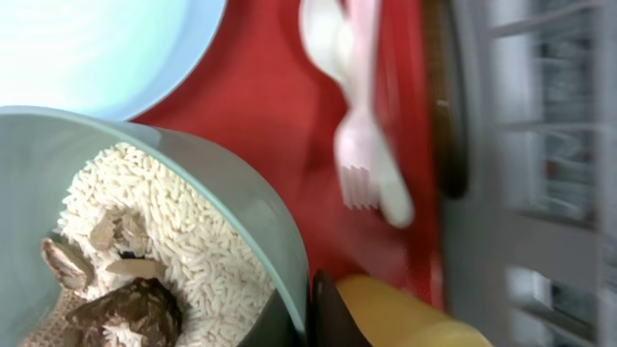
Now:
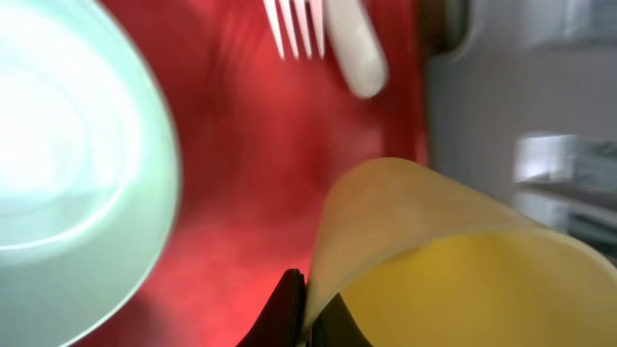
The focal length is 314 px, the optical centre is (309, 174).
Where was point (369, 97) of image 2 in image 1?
[399, 228]
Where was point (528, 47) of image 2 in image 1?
[509, 209]
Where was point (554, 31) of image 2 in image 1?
[523, 203]
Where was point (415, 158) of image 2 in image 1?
[431, 273]
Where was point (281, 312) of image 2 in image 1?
on the gripper
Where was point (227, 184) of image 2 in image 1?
hidden
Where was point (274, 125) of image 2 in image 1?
[331, 243]
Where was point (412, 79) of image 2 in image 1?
[430, 216]
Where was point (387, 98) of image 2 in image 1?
[411, 227]
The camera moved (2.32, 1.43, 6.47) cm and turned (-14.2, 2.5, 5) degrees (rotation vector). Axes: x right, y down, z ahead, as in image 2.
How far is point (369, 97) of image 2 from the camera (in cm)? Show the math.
Match in image 1: (399, 228)
Lens distortion: small
With the camera's turn undone = (399, 228) rotated by (14.2, -2.5, -5) degrees = (384, 142)
Parallax in y = 142 − 97 = 45 px
Pixels from centre = 142 − 174 = -32 px
Depth = (focal length × move down − pixels from centre × move ahead) ÷ parallax = (314 × 1.43 − (-32) × 6.47) ÷ 45 = (449.02 − (-207.04)) ÷ 45 = 656.06 ÷ 45 = 14.6 cm
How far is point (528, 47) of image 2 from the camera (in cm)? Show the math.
Match in image 1: (509, 209)
Lens distortion: small
With the camera's turn undone = (509, 209) rotated by (14.2, -2.5, -5) degrees = (491, 114)
Parallax in y = 114 − 47 = 67 px
Pixels from centre = 114 − 174 = -60 px
Depth = (focal length × move down − pixels from centre × move ahead) ÷ parallax = (314 × 1.43 − (-60) × 6.47) ÷ 67 = (449.02 − (-388.2)) ÷ 67 = 837.22 ÷ 67 = 12.5 cm
